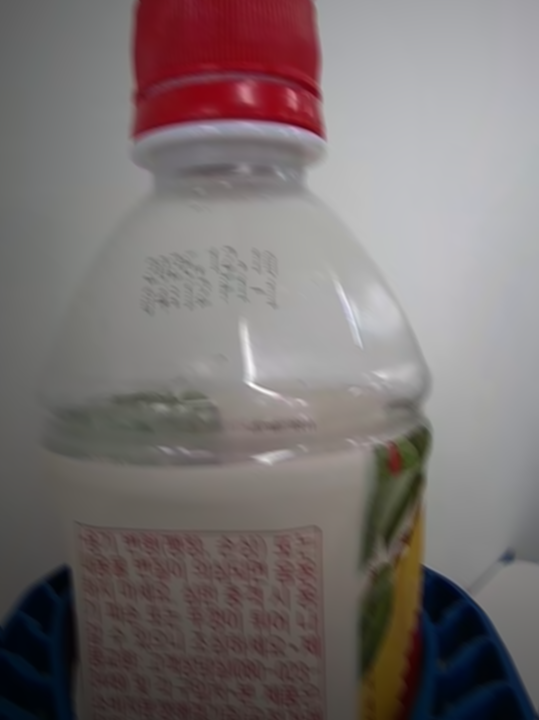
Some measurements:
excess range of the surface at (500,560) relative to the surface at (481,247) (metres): 0.221
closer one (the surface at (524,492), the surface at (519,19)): surface at (519,19)
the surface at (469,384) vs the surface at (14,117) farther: surface at (469,384)
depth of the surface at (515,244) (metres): 0.481
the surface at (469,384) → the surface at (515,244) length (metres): 0.116
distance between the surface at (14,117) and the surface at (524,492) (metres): 0.629
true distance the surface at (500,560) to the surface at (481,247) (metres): 0.390
